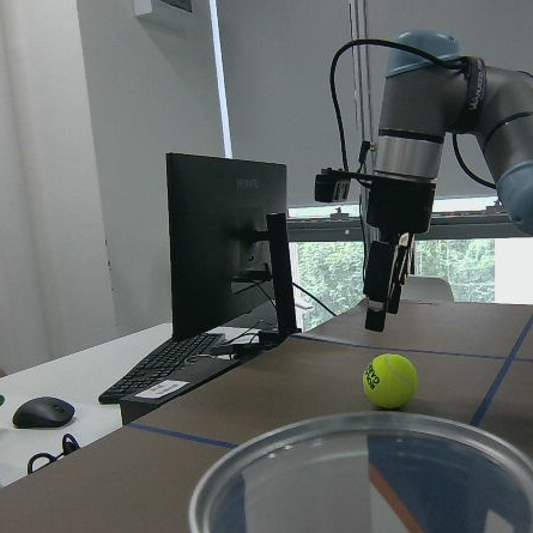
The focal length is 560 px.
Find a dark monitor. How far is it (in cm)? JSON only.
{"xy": [220, 198], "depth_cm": 104.5}
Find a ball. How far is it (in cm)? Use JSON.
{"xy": [392, 374], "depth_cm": 67.2}
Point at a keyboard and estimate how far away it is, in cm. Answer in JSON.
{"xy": [168, 358], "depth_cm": 125.0}
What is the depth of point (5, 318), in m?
2.296
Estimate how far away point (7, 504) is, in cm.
52.2
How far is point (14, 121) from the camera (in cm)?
218.2
